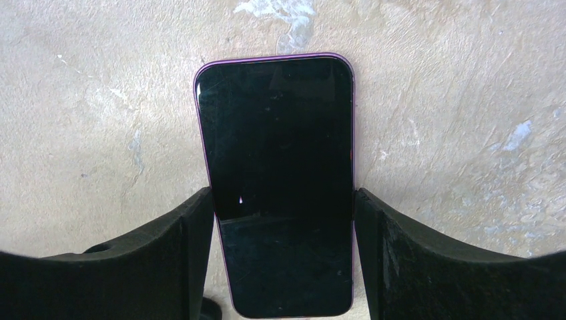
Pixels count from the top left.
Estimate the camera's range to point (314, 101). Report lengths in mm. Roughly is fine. Point (314, 101) appears at a camera distance of 127 millimetres.
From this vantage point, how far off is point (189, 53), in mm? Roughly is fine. As far as I can tell, point (189, 53) is 129 millimetres from the camera.
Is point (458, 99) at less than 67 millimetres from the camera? No.
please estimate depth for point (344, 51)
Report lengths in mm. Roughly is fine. Looking through the camera, point (344, 51) is about 127 millimetres away.
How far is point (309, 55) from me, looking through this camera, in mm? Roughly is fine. The distance from the camera to point (309, 55) comes out to 125 millimetres.
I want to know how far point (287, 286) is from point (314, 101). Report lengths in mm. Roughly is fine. From point (287, 286) to point (314, 101) it is 103 millimetres.
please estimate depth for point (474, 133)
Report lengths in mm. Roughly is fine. Point (474, 133) sits 138 millimetres from the camera.
